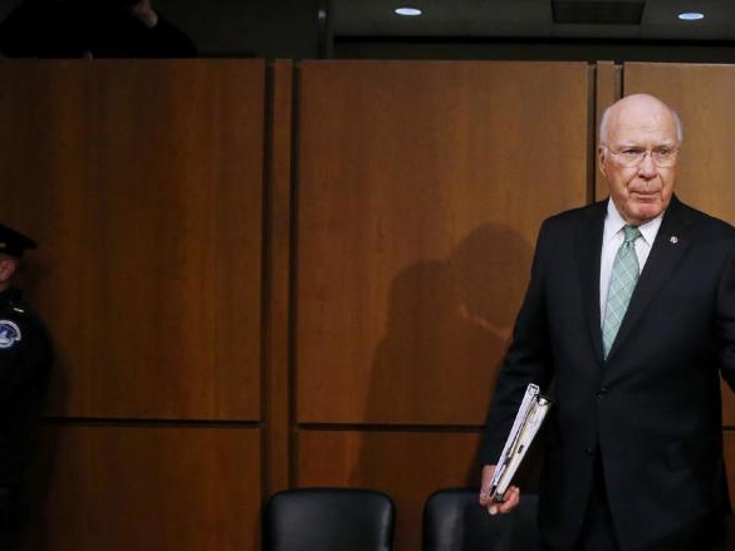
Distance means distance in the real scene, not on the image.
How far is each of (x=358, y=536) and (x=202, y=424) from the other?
2.44ft

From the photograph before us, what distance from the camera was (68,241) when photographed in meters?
4.08

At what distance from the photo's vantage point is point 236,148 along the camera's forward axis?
13.2 ft

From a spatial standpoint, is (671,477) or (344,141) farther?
(344,141)

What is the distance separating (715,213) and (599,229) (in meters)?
1.20

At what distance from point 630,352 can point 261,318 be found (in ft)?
5.56

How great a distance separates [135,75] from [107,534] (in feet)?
5.39

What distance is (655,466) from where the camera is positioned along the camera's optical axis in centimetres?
259

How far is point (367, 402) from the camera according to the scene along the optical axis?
155 inches

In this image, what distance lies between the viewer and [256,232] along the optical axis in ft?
13.1

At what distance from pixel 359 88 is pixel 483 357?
3.45 ft

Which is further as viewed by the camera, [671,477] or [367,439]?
[367,439]

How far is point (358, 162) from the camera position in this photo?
3973 mm

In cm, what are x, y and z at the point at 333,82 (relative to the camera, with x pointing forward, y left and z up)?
(399, 12, 69)

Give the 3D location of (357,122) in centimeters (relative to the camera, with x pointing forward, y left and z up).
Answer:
(398, 3, 54)

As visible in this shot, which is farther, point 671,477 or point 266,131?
point 266,131

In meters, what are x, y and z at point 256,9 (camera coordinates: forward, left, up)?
(8.42, 0.82, 1.98)

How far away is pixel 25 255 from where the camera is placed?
161 inches

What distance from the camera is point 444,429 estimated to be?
3.90 m

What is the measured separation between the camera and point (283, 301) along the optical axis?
398cm

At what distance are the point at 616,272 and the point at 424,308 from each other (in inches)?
50.1
